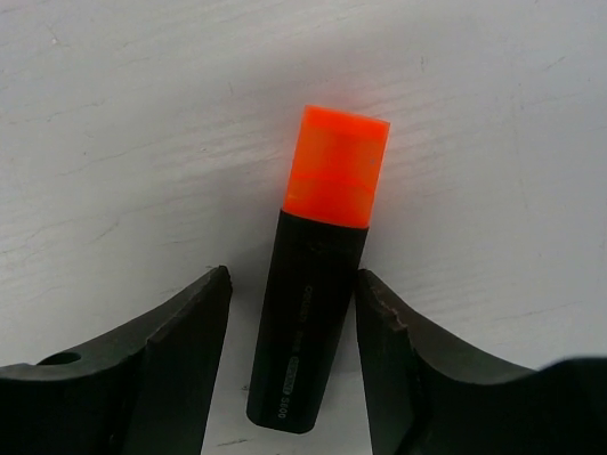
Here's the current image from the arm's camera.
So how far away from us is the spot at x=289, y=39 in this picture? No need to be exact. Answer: approx. 14 centimetres
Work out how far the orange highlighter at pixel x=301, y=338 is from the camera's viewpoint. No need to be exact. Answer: approx. 14 centimetres
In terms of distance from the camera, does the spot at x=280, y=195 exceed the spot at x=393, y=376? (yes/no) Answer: yes
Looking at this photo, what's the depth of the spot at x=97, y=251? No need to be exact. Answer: approx. 15 centimetres
